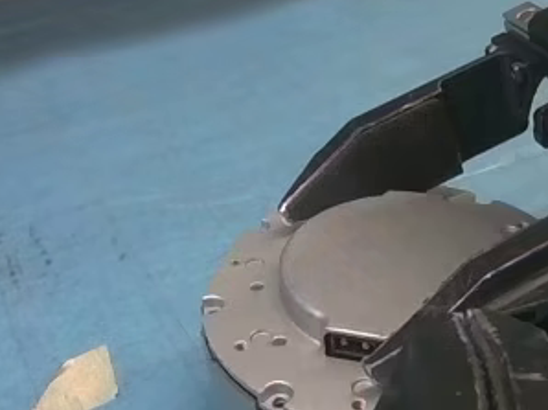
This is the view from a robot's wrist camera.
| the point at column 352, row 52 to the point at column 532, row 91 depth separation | 23cm. |
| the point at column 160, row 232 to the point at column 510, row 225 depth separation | 12cm. |
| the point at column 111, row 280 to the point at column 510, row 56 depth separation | 8cm. |
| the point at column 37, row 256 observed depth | 28cm. |
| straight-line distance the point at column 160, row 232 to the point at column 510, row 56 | 15cm. |
